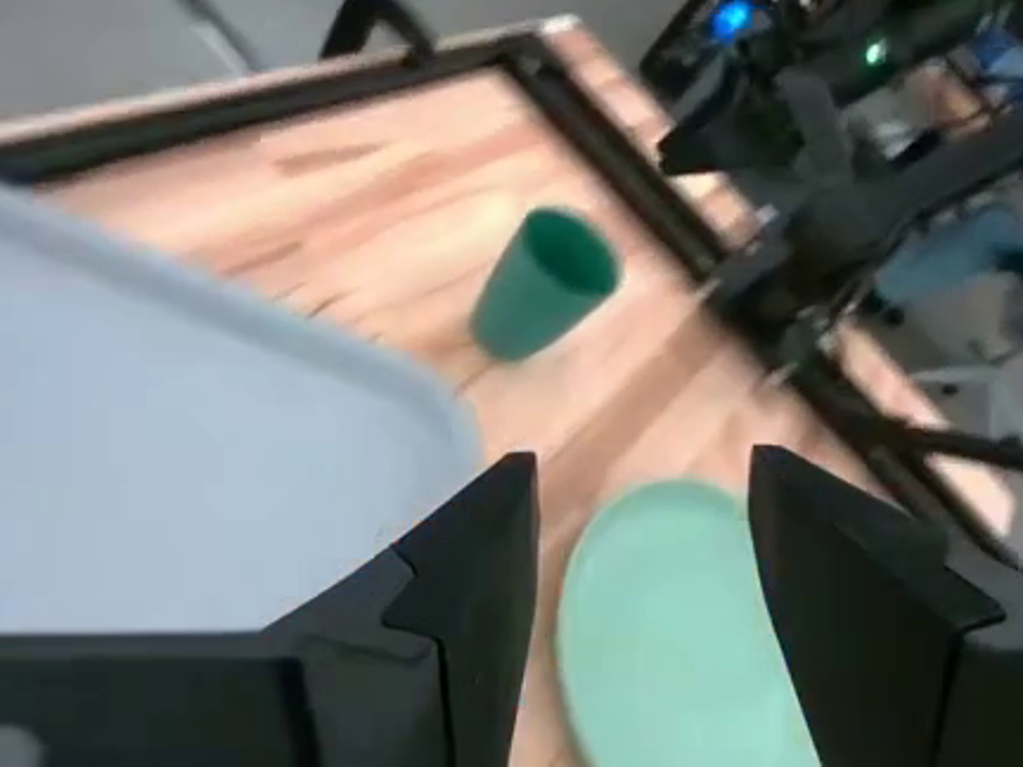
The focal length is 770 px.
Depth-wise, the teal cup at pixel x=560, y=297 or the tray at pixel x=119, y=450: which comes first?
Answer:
The tray.
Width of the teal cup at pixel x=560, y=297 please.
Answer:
Approximately 65 mm.
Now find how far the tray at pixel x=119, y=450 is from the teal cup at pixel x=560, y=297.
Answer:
Approximately 262 mm.
